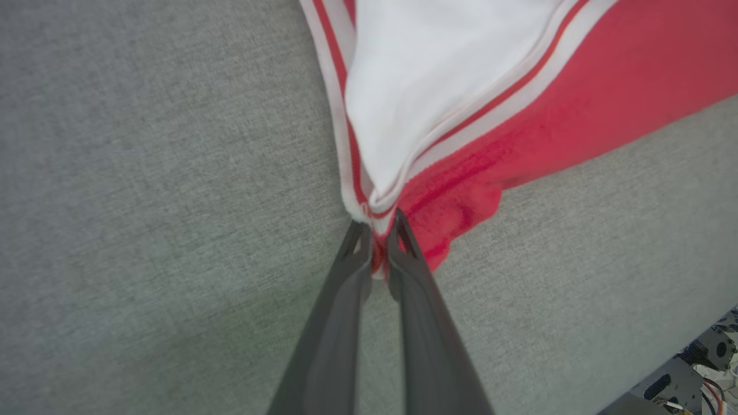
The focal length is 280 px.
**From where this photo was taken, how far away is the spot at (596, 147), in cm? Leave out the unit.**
12.0

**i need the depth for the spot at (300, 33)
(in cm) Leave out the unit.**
10.1

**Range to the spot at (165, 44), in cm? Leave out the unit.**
9.4

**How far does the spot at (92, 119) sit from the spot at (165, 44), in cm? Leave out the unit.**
3.6

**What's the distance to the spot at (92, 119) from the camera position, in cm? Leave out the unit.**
9.1

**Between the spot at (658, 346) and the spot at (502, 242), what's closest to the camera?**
spot at (502, 242)

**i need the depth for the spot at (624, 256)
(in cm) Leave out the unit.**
13.2

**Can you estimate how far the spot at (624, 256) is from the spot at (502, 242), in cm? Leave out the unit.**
6.9

